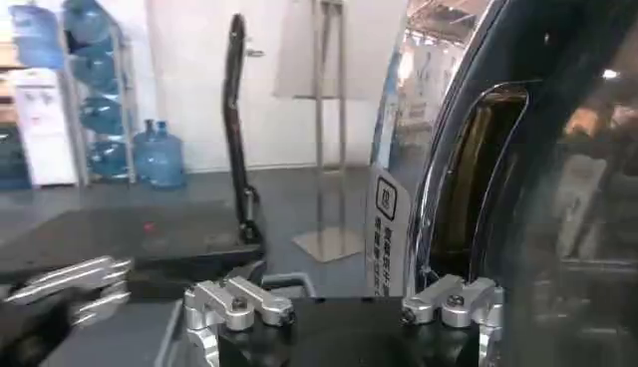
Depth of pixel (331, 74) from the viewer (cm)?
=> around 144 cm
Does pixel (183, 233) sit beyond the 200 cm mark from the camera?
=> no
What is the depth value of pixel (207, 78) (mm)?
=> around 2767 mm
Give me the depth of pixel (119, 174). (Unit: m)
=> around 2.48 m
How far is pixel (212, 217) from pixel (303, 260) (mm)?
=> around 386 mm
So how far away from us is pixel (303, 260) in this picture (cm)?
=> around 131 cm
